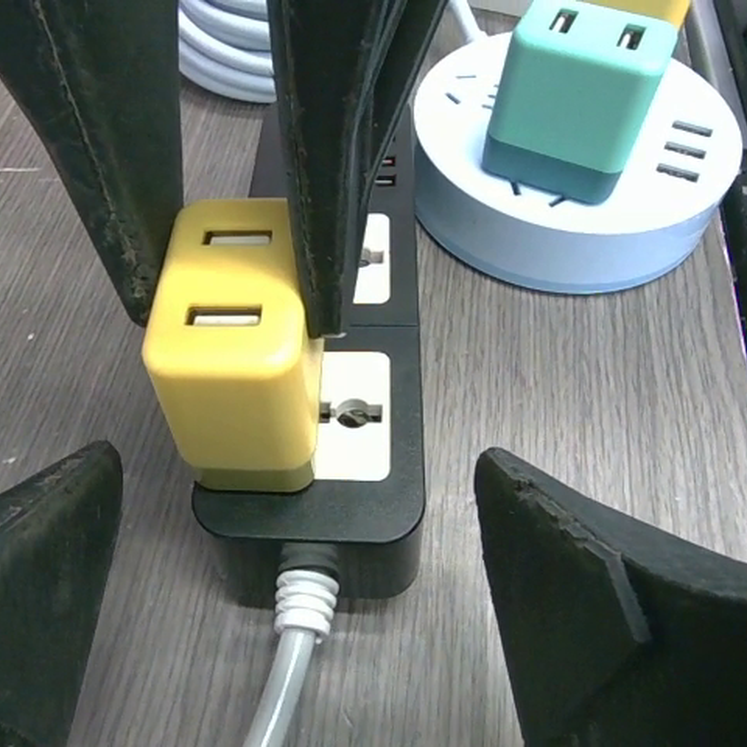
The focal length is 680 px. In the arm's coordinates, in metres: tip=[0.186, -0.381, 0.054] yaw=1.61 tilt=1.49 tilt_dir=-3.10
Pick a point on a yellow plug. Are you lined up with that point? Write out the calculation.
Yellow plug: pixel (234, 357)
Where the gripper would land if lowered straight down: (298, 458)
Gap right in the picture ~ -0.006 m
Gap up in the picture ~ -0.008 m (measured in the arm's xy plane; from this camera angle, the point appears above the landing spot)
Picture right, in the arm's axes = (cos(yaw), sin(yaw)) = (cos(1.61), sin(1.61)) = (-0.039, 0.999)
Picture up, in the arm's axes = (-sin(yaw), cos(yaw)) = (-0.999, -0.039)
Move = gap right * picture right + gap up * picture up = -0.006 * (-0.039, 0.999) + (-0.008) * (-0.999, -0.039) = (0.008, -0.006) m
Goal = tip + move = (0.186, -0.381) + (0.008, -0.006) = (0.194, -0.387) m
Distance to move = sqrt(0.008**2 + (-0.006)**2) = 0.010 m
Lined up (within 0.02 m)? 0.010 < 0.02, so yes
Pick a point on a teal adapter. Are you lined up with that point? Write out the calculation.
Teal adapter: pixel (592, 50)
Where the gripper would land if lowered straight down: (298, 458)
Gap right in the picture ~ 0.078 m
Gap up in the picture ~ 0.096 m
Picture right, in the arm's axes = (cos(yaw), sin(yaw)) = (cos(1.61), sin(1.61)) = (-0.039, 0.999)
Picture up, in the arm's axes = (-sin(yaw), cos(yaw)) = (-0.999, -0.039)
Move = gap right * picture right + gap up * picture up = 0.078 * (-0.039, 0.999) + 0.096 * (-0.999, -0.039) = (-0.099, 0.074) m
Goal = tip + move = (0.186, -0.381) + (-0.099, 0.074) = (0.087, -0.307) m
Distance to move = sqrt((-0.099)**2 + 0.074**2) = 0.124 m
Lined up (within 0.02 m)? 0.124 >= 0.02, so no
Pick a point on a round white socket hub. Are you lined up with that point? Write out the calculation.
Round white socket hub: pixel (554, 245)
Where the gripper would land if lowered straight down: (298, 458)
Gap right in the picture ~ 0.077 m
Gap up in the picture ~ 0.079 m
Picture right, in the arm's axes = (cos(yaw), sin(yaw)) = (cos(1.61), sin(1.61)) = (-0.039, 0.999)
Picture up, in the arm's axes = (-sin(yaw), cos(yaw)) = (-0.999, -0.039)
Move = gap right * picture right + gap up * picture up = 0.077 * (-0.039, 0.999) + 0.079 * (-0.999, -0.039) = (-0.082, 0.074) m
Goal = tip + move = (0.186, -0.381) + (-0.082, 0.074) = (0.104, -0.307) m
Distance to move = sqrt((-0.082)**2 + 0.074**2) = 0.110 m
Lined up (within 0.02 m)? 0.110 >= 0.02, so no
